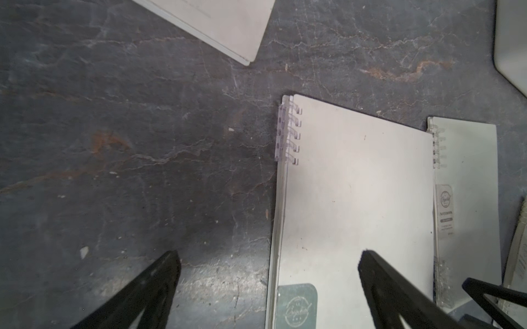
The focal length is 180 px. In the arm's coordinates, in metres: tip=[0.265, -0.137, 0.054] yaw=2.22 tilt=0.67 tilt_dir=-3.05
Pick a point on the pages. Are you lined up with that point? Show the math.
Pages: at (275, 221)
Where the gripper would land if lowered vertically: (243, 237)
Gap right in the picture ≈ 0.025 m
Gap up in the picture ≈ 0.008 m
Picture right, in the arm's axes = (cos(yaw), sin(yaw)) = (cos(2.22), sin(2.22)) = (-0.605, 0.797)
Picture up, in the arm's axes = (-sin(yaw), cos(yaw)) = (-0.797, -0.605)
Move = gap right × picture right + gap up × picture up = 0.025 × (-0.605, 0.797) + 0.008 × (-0.797, -0.605) = (-0.022, 0.015) m
Goal = tip + move = (0.265, -0.137) + (-0.022, 0.015) = (0.243, -0.122) m
Distance to move = √((-0.022)² + 0.015²) = 0.027 m
Lined up (within 0.02 m)? 0.027 ≥ 0.02, so no
